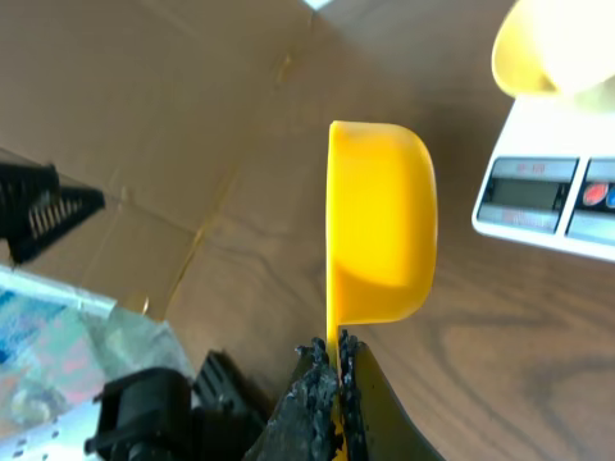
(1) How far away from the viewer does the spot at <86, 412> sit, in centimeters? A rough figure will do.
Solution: 39 cm
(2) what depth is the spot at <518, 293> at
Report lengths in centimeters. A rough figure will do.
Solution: 29 cm
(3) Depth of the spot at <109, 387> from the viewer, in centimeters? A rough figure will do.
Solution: 41 cm
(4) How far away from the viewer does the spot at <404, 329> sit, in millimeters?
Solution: 361 mm
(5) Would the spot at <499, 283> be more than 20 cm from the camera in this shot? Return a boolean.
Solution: true
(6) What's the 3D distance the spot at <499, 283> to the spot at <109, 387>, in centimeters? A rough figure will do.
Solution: 37 cm
